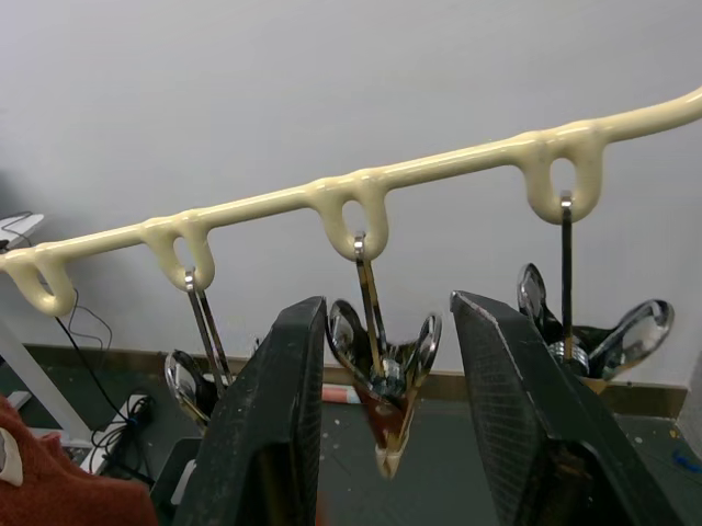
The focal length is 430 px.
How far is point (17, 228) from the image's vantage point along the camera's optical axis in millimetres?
923

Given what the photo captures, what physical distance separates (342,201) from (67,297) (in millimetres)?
100

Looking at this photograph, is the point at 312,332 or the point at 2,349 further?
the point at 2,349

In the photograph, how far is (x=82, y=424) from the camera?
1091 millimetres

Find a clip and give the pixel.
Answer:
[381, 362]

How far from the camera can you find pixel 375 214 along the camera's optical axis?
11.8 cm

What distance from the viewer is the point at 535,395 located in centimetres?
6.4

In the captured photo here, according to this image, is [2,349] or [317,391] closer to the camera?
[317,391]

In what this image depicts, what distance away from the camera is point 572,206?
0.10 m

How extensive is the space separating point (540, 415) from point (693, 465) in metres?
1.14

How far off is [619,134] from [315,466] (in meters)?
0.11

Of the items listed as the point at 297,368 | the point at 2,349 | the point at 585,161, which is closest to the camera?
the point at 297,368

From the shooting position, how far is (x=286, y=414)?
63mm

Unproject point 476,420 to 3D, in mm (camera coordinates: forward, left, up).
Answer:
(87, -26, -33)

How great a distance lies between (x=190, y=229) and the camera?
0.14 meters

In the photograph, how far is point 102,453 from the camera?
103.3 cm

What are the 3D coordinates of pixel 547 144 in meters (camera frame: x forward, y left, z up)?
(0.101, -0.047, 0.028)

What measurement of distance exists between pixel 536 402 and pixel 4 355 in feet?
4.01
